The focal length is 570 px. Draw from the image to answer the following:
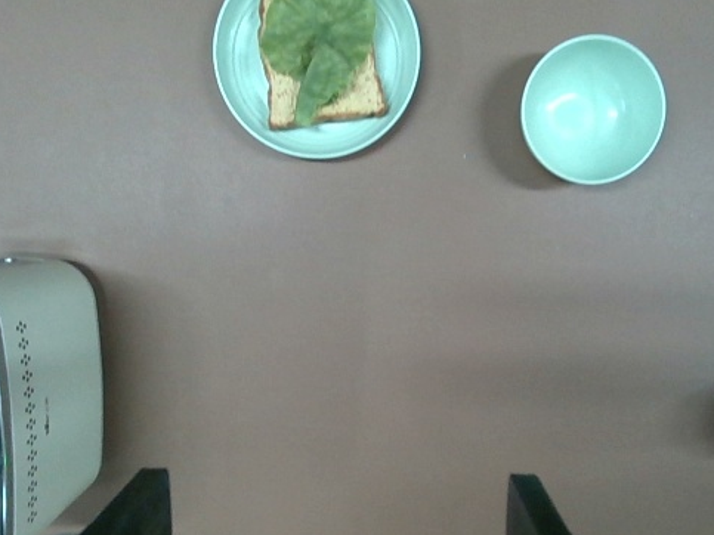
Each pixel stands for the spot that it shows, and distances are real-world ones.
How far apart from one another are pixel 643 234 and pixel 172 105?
1.640ft

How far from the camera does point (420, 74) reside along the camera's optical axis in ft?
1.898

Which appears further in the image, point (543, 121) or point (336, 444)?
point (336, 444)

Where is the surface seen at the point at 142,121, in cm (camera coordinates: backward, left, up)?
(-58.8, 21.5, 14.6)

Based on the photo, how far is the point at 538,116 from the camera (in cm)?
56.2

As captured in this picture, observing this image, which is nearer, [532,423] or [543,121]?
[543,121]

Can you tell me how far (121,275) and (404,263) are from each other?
29.3 centimetres

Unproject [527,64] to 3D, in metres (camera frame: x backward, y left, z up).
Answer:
(-0.576, -0.171, 0.204)

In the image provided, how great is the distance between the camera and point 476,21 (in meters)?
0.574

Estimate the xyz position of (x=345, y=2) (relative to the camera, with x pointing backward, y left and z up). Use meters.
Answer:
(-0.549, 0.011, 0.250)

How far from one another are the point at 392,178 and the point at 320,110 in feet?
0.322

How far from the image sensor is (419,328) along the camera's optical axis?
597 millimetres

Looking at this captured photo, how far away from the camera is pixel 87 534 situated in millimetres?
117

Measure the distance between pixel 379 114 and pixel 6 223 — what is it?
0.397m

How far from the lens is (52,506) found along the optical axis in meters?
0.503

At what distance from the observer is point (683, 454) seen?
0.602 m

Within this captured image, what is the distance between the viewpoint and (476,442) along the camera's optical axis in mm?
605

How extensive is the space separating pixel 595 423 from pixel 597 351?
80 millimetres

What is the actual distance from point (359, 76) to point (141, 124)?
226 millimetres

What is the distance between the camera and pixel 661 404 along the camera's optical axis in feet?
1.962
